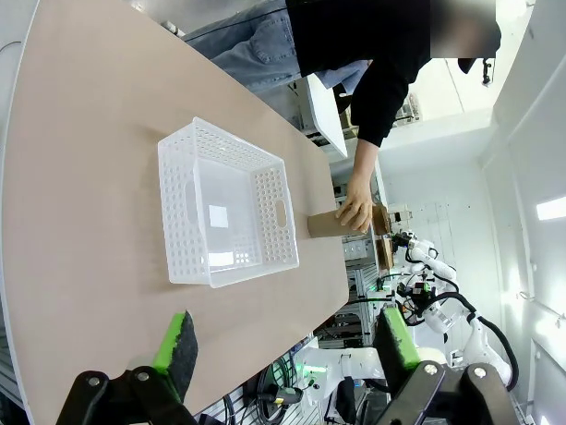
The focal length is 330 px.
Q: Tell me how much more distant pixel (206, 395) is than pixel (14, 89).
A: Approximately 7.2 inches.
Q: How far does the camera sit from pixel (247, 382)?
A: Approximately 29.5 inches.
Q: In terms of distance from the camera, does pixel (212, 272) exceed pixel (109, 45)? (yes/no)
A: Yes.
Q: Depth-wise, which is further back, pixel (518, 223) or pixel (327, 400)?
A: Pixel (518, 223).
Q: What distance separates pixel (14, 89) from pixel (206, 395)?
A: Approximately 17.9 inches.
